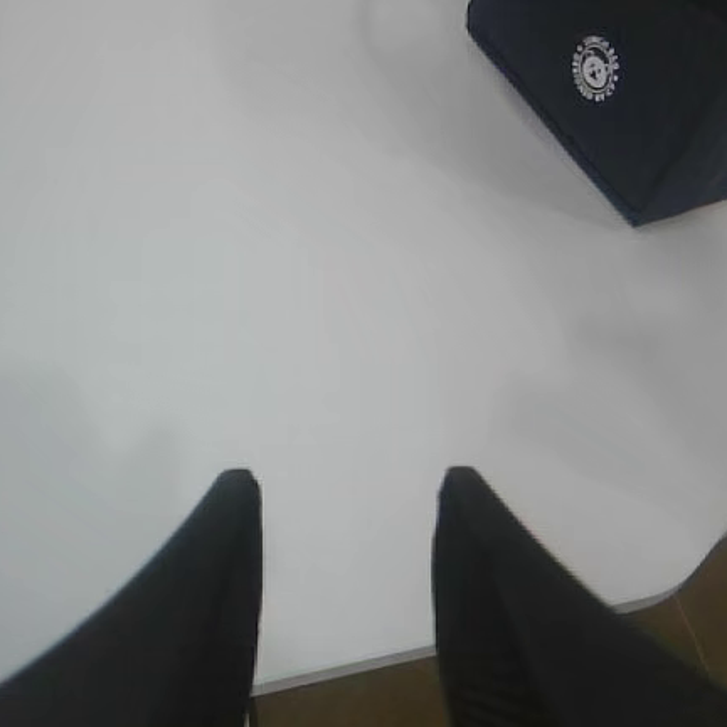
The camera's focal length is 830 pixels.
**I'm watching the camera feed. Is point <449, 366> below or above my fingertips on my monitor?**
above

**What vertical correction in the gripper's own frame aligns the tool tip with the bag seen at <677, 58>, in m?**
up: 0.043 metres

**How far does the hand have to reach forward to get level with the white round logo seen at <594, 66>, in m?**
roughly 0.352 metres

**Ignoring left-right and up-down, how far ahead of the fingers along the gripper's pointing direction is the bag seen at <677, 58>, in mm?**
roughly 302 millimetres

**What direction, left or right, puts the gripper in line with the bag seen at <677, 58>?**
right

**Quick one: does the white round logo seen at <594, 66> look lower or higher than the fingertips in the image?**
higher

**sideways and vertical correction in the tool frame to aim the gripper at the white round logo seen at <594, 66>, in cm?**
right: 13.3 centimetres; up: 3.6 centimetres

